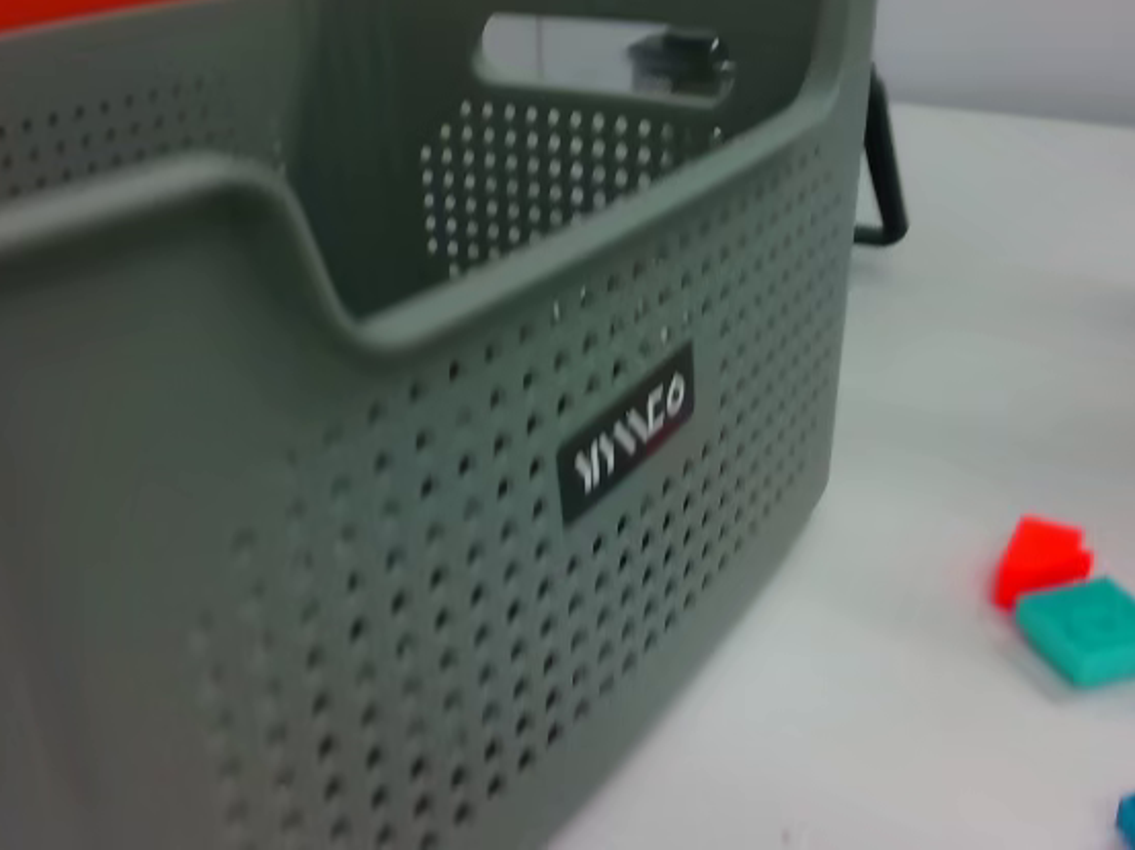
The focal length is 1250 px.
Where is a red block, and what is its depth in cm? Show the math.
Location: (1039, 561)
Endpoints: (1018, 522), (1046, 588)
Span in pixels = √((1046 - 1018)² + (588 - 522)²) = 72 px
True span ≈ 2.4 cm
Depth = focal length · true span / span in pixels = 1250 · 2.4 / 72 = 41.7 cm
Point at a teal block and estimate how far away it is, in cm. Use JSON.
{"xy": [1101, 631], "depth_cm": 35.9}
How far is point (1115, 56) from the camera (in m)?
0.89
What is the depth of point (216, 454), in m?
0.19
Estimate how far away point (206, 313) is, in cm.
18.0
